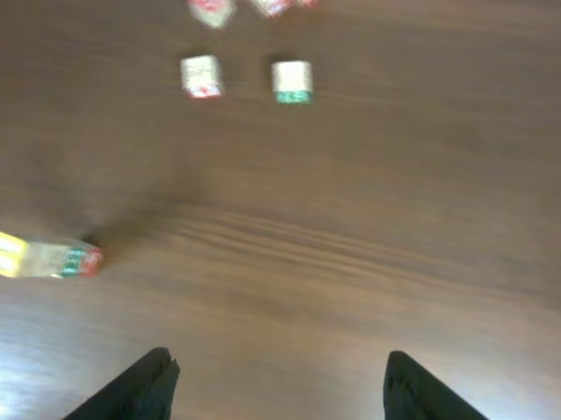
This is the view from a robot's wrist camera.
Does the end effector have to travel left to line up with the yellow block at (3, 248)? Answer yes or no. yes
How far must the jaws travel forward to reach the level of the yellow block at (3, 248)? 203mm
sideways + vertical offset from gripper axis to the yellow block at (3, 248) left: 214mm and down: 78mm
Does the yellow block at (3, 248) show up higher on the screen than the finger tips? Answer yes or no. yes
